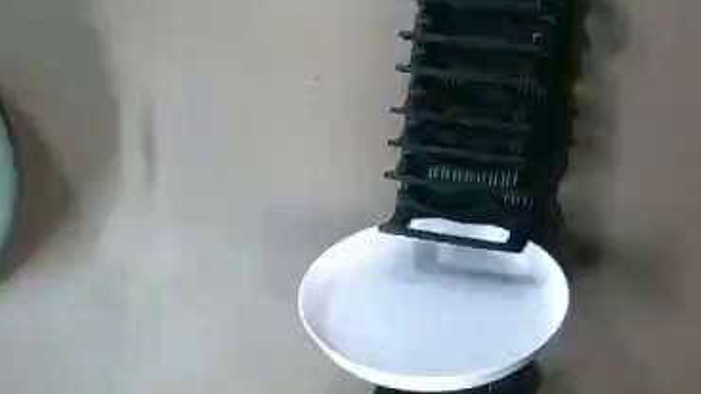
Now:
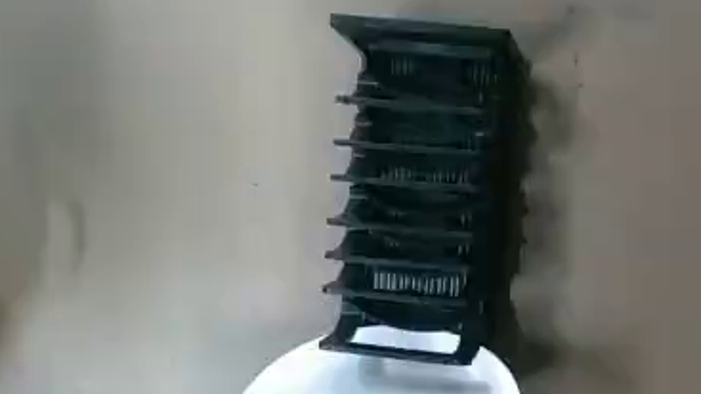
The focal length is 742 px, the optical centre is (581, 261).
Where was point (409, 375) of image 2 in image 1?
[460, 264]
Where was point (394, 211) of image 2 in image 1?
[453, 105]
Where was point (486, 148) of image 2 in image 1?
[542, 49]
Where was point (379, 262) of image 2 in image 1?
[437, 153]
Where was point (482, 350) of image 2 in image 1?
[530, 244]
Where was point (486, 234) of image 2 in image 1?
[539, 131]
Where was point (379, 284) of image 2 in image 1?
[434, 176]
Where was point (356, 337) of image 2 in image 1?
[412, 225]
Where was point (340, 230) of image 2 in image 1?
[402, 120]
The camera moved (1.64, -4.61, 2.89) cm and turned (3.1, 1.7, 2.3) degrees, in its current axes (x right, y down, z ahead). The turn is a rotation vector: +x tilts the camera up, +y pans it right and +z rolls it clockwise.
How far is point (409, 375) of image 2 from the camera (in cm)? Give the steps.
Match in image 1: (460, 264)
Lens distortion: small
With the camera's turn undone = (460, 264) rotated by (-3.1, -1.7, -2.3) degrees = (438, 310)
Parallax in y = 310 - 375 = -65 px
Pixels from centre = 310 - 261 = 49 px
Depth = (focal length * move down - pixels from centre * move ahead) / parallax = (742 * (-4.61) - 49 * 2.89) / (-65) = (-3420.62 - 141.61) / (-65) = -3562.23 / (-65) = 54.8 cm
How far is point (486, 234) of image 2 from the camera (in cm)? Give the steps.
Match in image 1: (539, 131)
Lens distortion: small
With the camera's turn undone = (539, 131) rotated by (-3.1, -1.7, -2.3) degrees = (513, 174)
Parallax in y = 174 - 234 = -60 px
Pixels from centre = 174 - 261 = -87 px
Depth = (focal length * move down - pixels from centre * move ahead) / parallax = (742 * (-4.61) - (-87) * 2.89) / (-60) = (-3420.62 - (-251.43)) / (-60) = -3169.19 / (-60) = 52.8 cm
